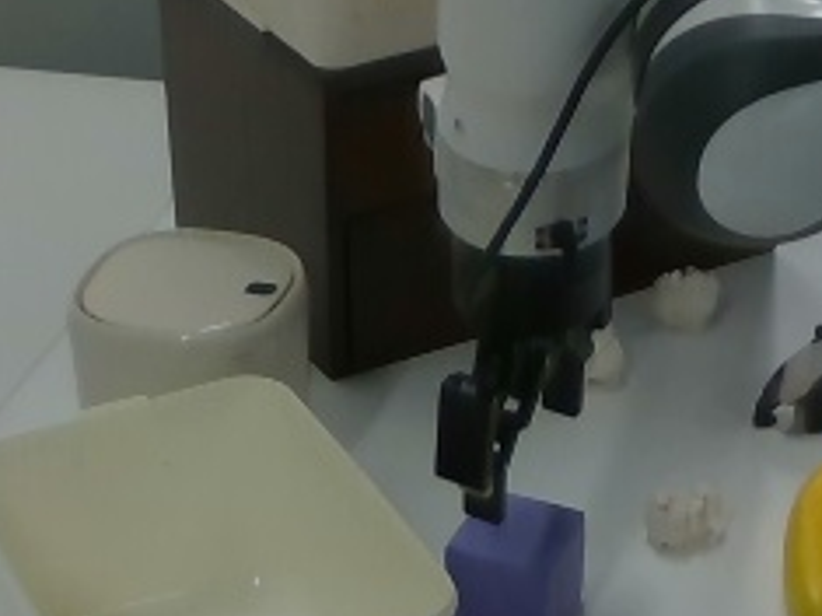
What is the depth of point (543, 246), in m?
0.972
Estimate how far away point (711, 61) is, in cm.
82.8
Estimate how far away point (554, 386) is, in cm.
114.3
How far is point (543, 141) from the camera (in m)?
0.933
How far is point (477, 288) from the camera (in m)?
1.013
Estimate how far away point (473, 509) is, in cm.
109.1
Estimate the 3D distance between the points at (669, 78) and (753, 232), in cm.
7.1
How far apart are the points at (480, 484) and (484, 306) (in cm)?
8.9
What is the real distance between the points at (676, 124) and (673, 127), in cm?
0.2
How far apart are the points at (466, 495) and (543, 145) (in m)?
0.211
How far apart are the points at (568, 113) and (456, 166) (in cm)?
6.1
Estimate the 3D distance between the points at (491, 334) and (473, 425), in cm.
4.4
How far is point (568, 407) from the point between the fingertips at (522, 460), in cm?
4.5
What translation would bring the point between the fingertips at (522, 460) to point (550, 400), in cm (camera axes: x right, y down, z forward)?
1.9, -3.3, 2.3
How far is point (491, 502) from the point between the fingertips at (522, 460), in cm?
5.3
